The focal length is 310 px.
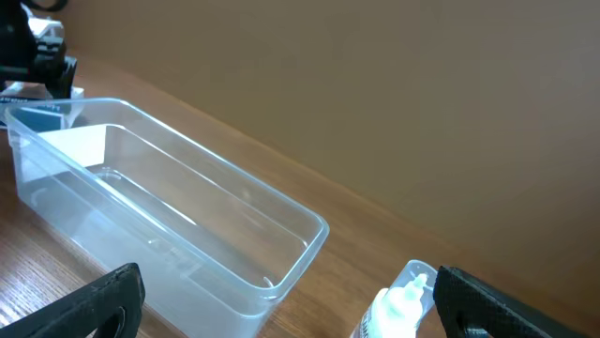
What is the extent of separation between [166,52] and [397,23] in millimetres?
523

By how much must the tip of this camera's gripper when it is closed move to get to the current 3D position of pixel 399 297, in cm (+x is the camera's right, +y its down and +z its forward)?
(7.6, 6.0, 12.9)

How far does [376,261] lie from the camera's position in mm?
454

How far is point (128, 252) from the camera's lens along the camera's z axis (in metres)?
0.26

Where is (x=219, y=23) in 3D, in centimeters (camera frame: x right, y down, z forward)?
(-16.4, -30.8, 64.3)

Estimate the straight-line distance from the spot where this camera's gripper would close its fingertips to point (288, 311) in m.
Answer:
0.25

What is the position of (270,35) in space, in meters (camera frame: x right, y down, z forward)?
(-0.053, -0.266, 0.607)

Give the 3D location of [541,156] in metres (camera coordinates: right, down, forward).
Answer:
(0.400, -0.019, 0.493)

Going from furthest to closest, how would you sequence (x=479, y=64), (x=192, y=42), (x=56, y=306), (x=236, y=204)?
(x=192, y=42)
(x=479, y=64)
(x=236, y=204)
(x=56, y=306)

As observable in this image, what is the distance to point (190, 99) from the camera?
0.73 metres

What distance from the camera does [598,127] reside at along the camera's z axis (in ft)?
1.49

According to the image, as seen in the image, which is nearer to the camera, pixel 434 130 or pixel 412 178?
pixel 434 130

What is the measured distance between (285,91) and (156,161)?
0.33 meters

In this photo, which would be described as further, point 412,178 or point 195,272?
point 412,178

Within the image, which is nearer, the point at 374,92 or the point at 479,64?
the point at 479,64

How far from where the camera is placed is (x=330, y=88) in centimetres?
59.4

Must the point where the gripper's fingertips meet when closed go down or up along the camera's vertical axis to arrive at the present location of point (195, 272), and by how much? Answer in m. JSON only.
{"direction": "down", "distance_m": 0.041}

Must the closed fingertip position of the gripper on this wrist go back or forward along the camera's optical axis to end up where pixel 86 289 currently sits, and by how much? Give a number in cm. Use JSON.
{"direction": "back", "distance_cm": 2.2}

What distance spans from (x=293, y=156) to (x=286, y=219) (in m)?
0.35

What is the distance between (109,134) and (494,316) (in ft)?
1.42

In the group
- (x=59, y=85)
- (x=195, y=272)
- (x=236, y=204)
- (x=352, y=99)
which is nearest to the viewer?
(x=195, y=272)

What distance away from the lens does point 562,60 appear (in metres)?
0.45

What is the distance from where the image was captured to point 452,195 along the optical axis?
22.27 inches

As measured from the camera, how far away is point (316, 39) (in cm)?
57.6

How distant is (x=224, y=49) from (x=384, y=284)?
1.820ft

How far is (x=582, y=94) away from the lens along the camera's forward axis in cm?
45.0

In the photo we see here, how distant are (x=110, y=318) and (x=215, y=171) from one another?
282 millimetres
